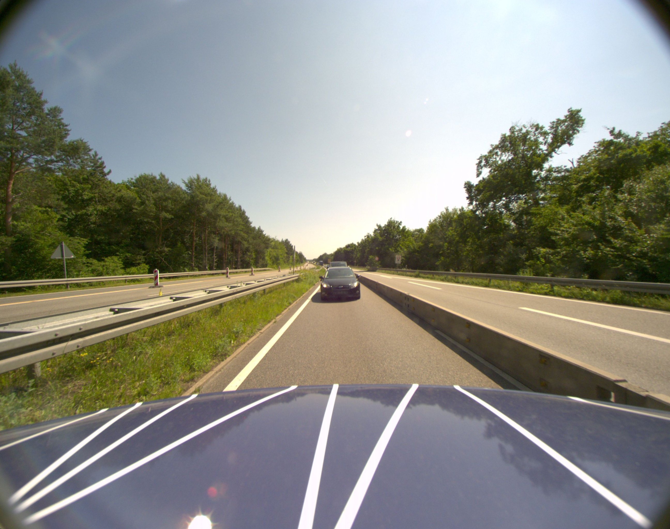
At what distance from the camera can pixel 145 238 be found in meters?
31.9

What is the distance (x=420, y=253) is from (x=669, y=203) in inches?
1739

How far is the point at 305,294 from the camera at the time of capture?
43.1 ft

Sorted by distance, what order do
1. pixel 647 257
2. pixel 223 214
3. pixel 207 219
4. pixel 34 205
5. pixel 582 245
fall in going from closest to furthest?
pixel 647 257 → pixel 582 245 → pixel 34 205 → pixel 223 214 → pixel 207 219

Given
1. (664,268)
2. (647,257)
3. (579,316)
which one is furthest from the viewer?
(647,257)

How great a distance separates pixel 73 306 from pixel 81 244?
67.2 ft

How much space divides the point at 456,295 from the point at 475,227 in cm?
2638

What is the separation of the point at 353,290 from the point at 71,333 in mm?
8719

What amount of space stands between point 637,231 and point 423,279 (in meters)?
14.2

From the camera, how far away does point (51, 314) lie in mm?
7590

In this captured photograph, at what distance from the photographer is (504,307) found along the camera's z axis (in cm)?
845

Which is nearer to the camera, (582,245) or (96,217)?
(582,245)

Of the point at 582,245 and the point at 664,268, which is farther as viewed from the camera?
the point at 582,245

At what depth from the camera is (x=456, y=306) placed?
8.88 m

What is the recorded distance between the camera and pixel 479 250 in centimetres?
3667

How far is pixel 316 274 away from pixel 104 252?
27.0 metres

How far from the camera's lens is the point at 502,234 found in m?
32.8

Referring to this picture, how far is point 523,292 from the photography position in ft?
37.7

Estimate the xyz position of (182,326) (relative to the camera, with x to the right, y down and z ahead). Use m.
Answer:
(-3.24, 1.26, 4.95)

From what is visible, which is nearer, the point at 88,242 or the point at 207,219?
the point at 88,242

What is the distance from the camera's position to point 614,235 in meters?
10.8

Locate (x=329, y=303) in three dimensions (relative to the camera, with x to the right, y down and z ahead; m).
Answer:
(-0.29, 1.61, 10.31)

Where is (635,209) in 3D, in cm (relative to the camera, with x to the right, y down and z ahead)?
(1388, -268, 1091)
